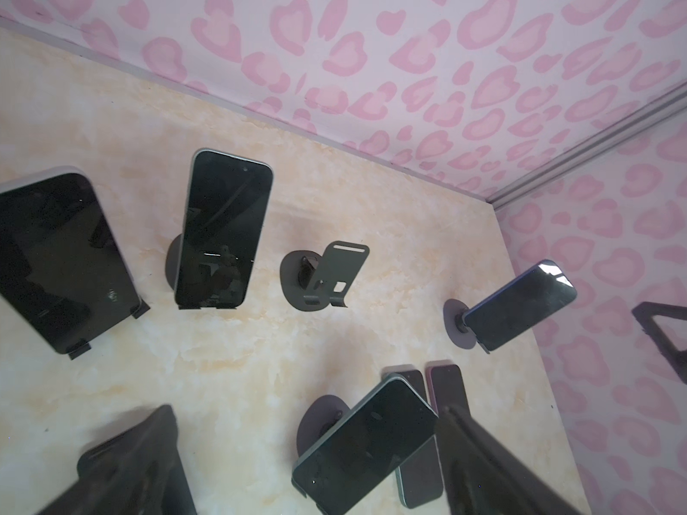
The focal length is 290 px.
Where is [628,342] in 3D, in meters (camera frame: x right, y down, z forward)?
(0.527, 0.148, 0.615)

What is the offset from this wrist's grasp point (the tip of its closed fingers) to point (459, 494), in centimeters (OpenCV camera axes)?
(4.6, 1.3, -0.5)

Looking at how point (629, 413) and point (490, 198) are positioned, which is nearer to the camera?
point (629, 413)

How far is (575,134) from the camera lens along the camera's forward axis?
0.653 m

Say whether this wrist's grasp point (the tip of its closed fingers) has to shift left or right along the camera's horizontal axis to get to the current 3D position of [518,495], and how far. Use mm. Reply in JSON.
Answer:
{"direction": "right", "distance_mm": 50}

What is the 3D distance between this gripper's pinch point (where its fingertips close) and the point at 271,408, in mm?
256

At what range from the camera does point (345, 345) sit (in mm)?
398

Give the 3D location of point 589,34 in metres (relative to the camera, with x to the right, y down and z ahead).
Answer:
(0.350, -0.301, 0.468)

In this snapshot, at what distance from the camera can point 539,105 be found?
56.8 centimetres

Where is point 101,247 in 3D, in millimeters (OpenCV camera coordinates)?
(-180, -7, 191)

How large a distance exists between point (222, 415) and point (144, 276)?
0.160m

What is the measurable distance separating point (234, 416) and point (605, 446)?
718 mm

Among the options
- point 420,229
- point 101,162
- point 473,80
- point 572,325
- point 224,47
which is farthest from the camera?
point 572,325

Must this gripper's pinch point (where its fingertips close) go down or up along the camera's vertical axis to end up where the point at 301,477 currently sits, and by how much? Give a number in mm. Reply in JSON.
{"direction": "down", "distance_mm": 153}

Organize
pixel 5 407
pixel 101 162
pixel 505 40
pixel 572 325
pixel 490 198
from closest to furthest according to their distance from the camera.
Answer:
pixel 5 407
pixel 101 162
pixel 505 40
pixel 572 325
pixel 490 198

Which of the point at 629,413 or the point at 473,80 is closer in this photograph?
the point at 473,80

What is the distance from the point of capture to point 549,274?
1.513 feet

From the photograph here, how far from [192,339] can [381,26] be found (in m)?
0.445

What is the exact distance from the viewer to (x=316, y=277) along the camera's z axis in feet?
1.089

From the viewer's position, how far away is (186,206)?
231 mm

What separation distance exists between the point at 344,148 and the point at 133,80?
346 mm

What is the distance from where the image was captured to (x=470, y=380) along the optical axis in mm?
516

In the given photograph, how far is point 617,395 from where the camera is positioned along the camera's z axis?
2.032 feet

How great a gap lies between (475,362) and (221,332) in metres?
0.440

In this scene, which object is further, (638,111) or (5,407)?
(638,111)

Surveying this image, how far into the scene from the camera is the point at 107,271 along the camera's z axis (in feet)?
0.676

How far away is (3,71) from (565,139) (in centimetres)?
91.6
